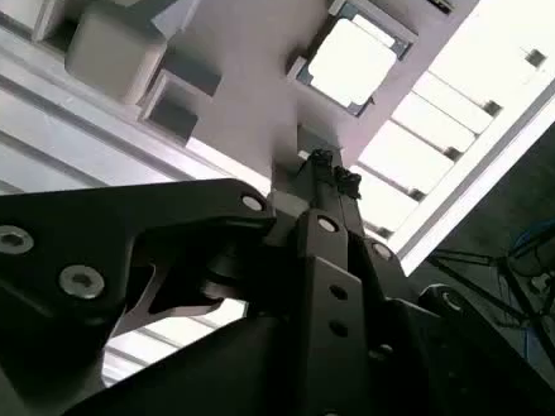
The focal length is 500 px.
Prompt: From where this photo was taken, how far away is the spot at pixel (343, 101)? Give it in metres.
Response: 0.318 metres.

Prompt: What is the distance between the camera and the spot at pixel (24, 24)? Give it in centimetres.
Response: 32.0 centimetres.

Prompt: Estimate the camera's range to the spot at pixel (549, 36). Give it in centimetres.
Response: 31.3 centimetres.

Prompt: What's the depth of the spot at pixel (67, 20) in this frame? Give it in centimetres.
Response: 30.0 centimetres.

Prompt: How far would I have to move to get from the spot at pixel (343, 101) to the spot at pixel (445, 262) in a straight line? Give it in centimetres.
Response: 110.0 centimetres.

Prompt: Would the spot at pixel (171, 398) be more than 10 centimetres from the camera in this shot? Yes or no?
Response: No.

